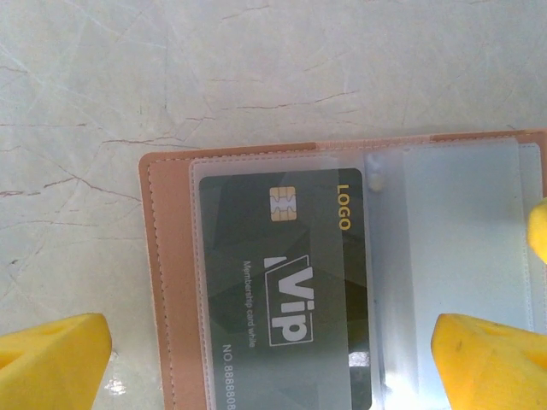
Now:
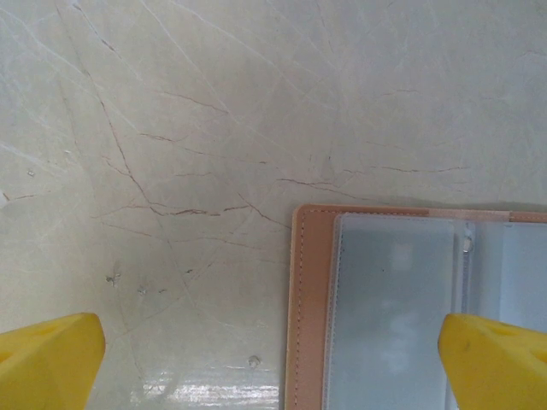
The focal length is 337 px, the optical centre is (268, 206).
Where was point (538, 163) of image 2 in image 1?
[454, 72]
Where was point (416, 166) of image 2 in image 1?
[284, 100]
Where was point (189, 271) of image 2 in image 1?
[14, 261]
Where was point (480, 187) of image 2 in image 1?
[377, 113]
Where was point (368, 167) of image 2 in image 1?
[219, 110]
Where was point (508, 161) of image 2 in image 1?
[412, 76]
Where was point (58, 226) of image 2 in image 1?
out of view
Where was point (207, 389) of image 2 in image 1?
hidden
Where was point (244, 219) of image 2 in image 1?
[70, 193]
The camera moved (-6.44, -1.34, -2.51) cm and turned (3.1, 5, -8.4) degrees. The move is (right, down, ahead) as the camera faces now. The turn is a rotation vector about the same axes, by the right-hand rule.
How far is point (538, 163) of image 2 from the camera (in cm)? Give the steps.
Match in image 1: (454, 72)
Lens distortion: small
Without the rotation = (454, 72) rotated by (-3.1, -5, 8.4) degrees = (430, 123)
Disparity in x = 430 - 538 = -108 px
Pixels from centre = 430 - 268 = 162 px
Depth = (focal length · move right - pixels from centre · move ahead) / disparity = (337 · (-6.44) - 162 · (-2.51)) / (-108) = (-2170.28 - (-406.62)) / (-108) = -1763.66 / (-108) = 16.3 cm
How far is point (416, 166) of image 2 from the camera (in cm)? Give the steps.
Match in image 1: (284, 100)
Lens distortion: small
Without the rotation = (284, 100) rotated by (-3.1, -5, 8.4) degrees = (268, 121)
Disparity in x = 268 - 416 = -148 px
Pixels from centre = 268 - 268 = 0 px
Depth = (focal length · move right - pixels from centre · move ahead) / disparity = (337 · (-6.44) - 0 · (-2.51)) / (-148) = (-2170.28 - 0) / (-148) = -2170.28 / (-148) = 14.7 cm
